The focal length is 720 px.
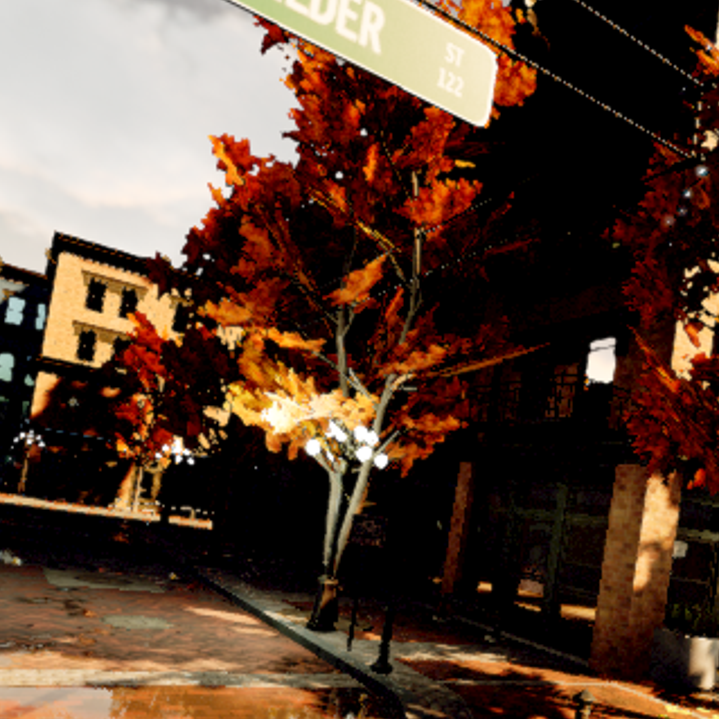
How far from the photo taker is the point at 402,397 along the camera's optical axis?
20.5 m

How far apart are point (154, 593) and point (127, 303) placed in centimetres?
3510

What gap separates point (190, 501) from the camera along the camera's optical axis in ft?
153

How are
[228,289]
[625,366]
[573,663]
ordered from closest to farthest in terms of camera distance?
1. [573,663]
2. [625,366]
3. [228,289]

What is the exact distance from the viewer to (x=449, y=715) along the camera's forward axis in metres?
7.43

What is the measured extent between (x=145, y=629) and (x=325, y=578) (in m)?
2.81

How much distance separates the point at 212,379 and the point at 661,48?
12504mm

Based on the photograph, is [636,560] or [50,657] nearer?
[50,657]

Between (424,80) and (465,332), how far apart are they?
554 inches

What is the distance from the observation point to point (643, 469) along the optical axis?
37.0 ft

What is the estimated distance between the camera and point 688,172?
939cm

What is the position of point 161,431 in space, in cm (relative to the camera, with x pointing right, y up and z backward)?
(-1050, -425, -4071)

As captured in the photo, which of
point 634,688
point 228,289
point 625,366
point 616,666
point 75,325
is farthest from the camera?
point 75,325

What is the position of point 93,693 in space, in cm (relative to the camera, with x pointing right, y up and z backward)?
(-263, -336, -711)

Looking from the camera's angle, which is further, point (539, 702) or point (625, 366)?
point (625, 366)

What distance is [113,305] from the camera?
152ft

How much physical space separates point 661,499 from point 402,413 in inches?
180

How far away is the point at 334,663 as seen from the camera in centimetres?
957

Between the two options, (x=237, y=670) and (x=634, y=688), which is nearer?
(x=237, y=670)

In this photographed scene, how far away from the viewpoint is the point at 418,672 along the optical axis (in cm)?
917

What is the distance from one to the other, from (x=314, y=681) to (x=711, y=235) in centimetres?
771

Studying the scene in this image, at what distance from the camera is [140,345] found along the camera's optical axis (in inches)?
1703

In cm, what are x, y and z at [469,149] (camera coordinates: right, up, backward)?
(216, 376, -1416)
